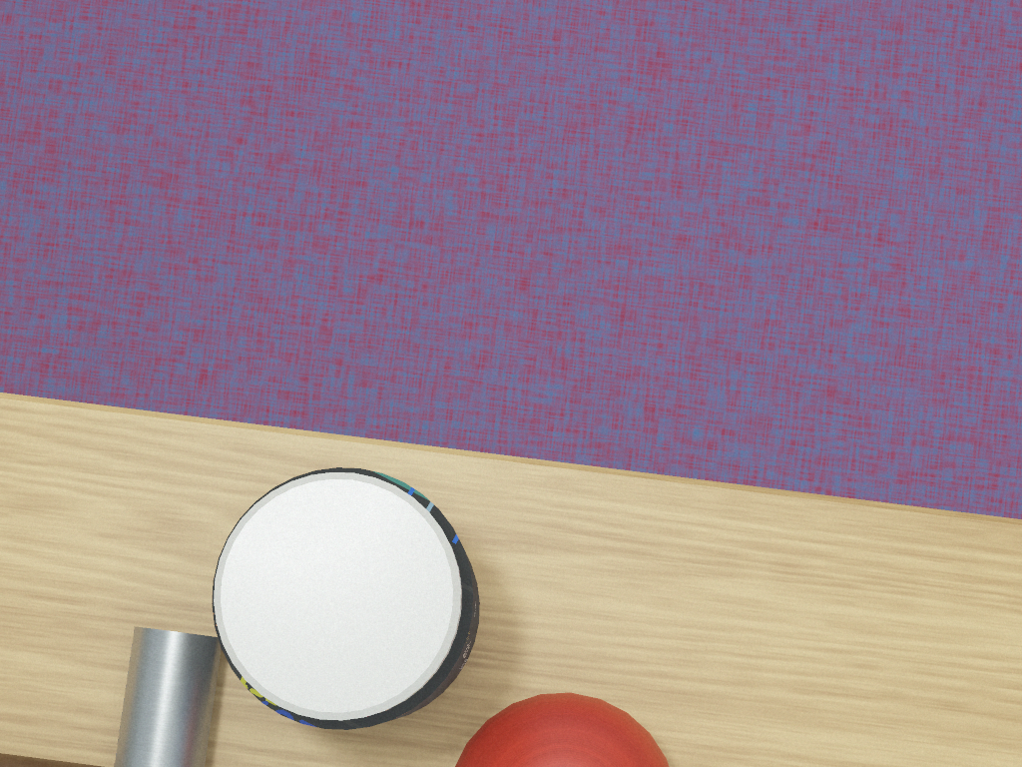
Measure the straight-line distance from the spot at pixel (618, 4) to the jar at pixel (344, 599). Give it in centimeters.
82.1 cm.

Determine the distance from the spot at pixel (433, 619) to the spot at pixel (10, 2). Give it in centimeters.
86.1 cm.

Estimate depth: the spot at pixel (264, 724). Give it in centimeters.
74.7 cm.

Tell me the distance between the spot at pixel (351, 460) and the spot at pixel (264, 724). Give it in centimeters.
8.5 cm.

